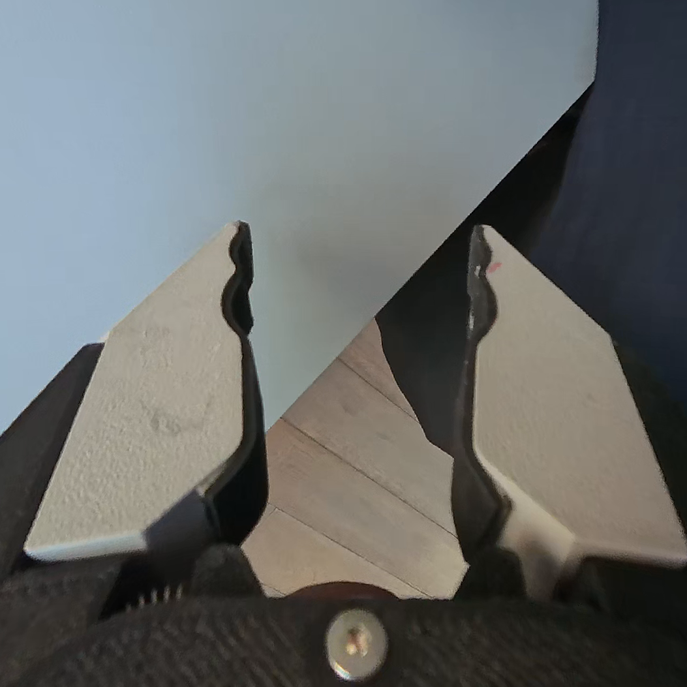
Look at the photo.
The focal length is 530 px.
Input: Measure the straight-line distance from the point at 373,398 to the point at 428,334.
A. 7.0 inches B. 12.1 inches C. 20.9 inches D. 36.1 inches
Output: D.
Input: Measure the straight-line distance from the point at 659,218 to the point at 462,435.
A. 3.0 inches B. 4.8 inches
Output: B.
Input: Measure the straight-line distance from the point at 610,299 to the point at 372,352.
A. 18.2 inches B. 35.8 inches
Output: B.
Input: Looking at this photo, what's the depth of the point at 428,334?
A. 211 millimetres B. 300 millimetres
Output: A.
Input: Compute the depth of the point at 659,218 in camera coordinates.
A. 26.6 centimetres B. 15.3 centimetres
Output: B.
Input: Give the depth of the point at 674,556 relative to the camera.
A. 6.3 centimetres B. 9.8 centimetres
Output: A.
